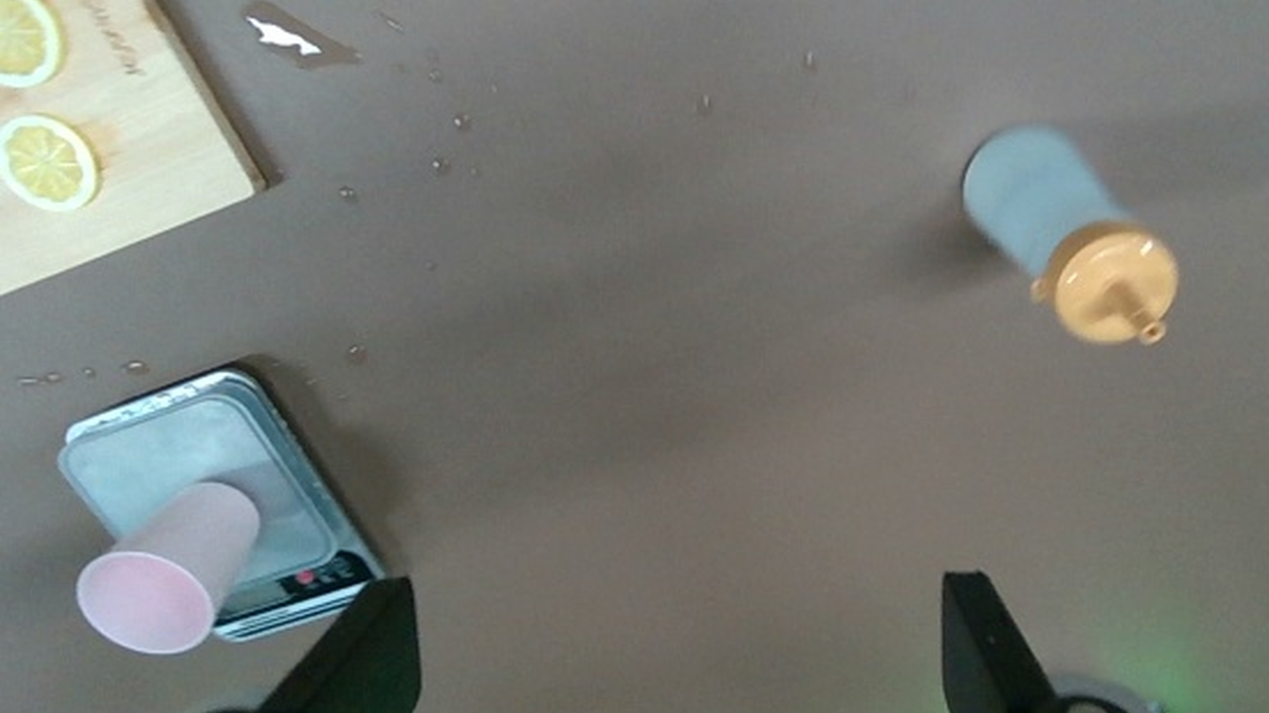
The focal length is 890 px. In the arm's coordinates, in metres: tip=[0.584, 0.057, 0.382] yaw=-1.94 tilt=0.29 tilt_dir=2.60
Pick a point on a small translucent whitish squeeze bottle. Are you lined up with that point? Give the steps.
Small translucent whitish squeeze bottle: pixel (1035, 198)
Where the gripper would land: (748, 101)
Offset right in the picture ≈ 0.153 m
Offset up in the picture ≈ -0.034 m
Picture right, in the arm's axes = (cos(yaw), sin(yaw)) = (cos(-1.94), sin(-1.94)) = (-0.361, -0.933)
Picture up, in the arm's axes = (-sin(yaw), cos(yaw)) = (0.933, -0.361)
Move = offset right × picture right + offset up × picture up = 0.153 × (-0.361, -0.933) + (-0.034) × (0.933, -0.361) = (-0.087, -0.130) m
Target = tip + move = (0.584, 0.057) + (-0.087, -0.130) = (0.497, -0.073) m
Length of the move = √((-0.087)² + (-0.130)²) = 0.156 m
Lined up (within 0.02 m)? 0.156 ≥ 0.02, so no
